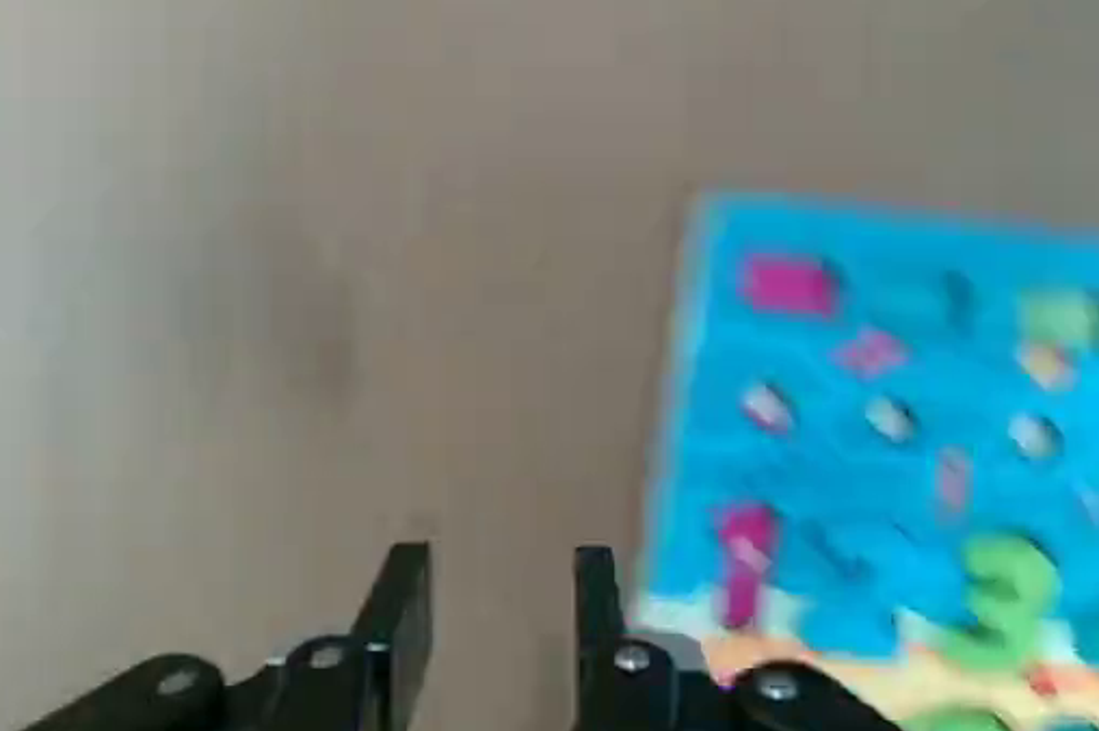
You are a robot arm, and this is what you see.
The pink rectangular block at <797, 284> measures 0.015 meters across.
